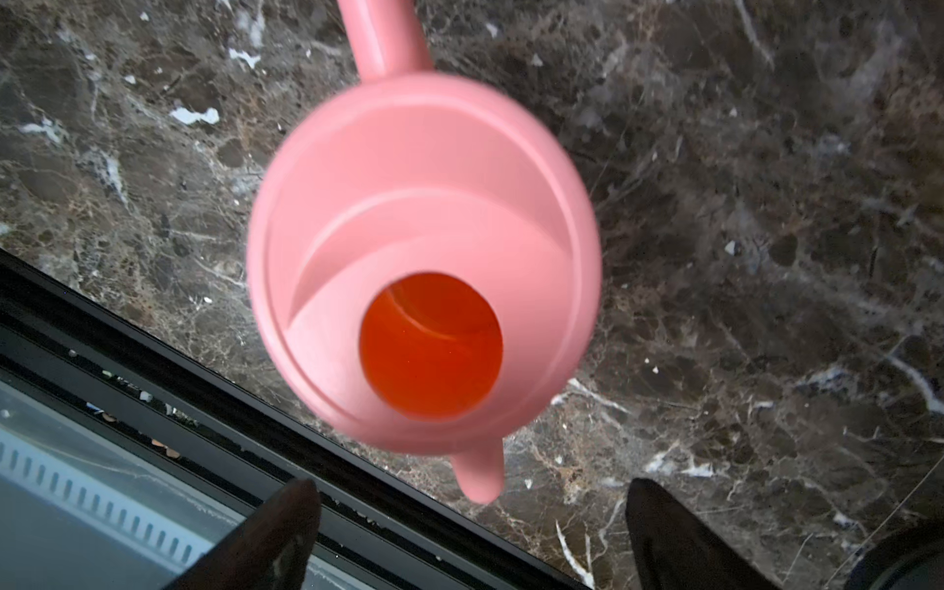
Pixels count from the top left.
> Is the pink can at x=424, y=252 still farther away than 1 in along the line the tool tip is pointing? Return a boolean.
False
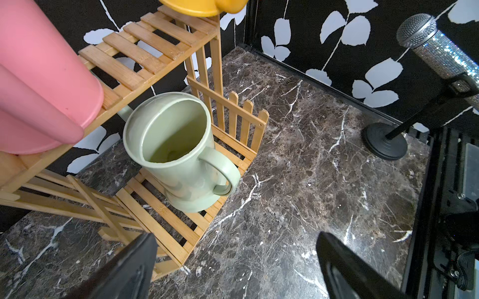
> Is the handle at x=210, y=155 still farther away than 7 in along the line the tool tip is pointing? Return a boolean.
False
